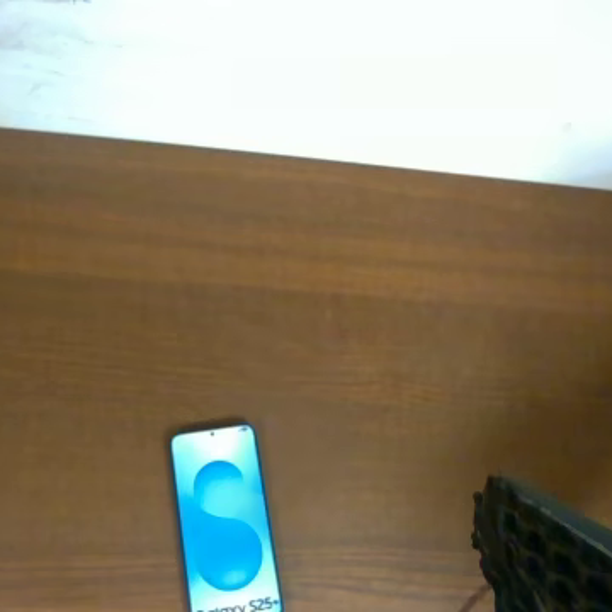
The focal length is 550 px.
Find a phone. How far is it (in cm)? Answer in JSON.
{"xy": [228, 555], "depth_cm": 45.1}
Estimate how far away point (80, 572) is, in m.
0.439
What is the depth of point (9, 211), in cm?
51.8
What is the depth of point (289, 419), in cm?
49.8
